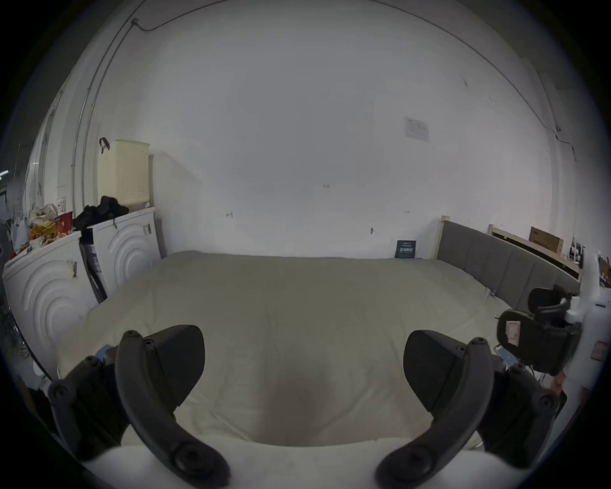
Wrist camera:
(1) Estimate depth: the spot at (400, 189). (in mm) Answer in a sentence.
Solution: The camera sees the spot at (400, 189) at a depth of 1117 mm.
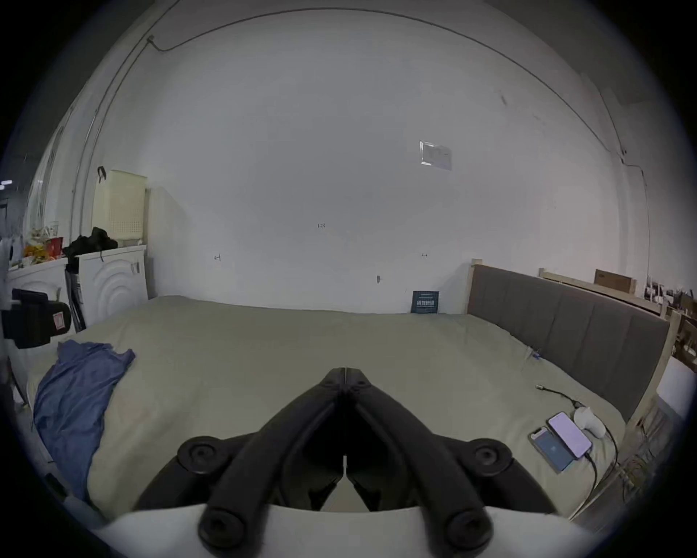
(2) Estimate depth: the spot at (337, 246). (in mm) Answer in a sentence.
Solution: The camera sees the spot at (337, 246) at a depth of 1127 mm.
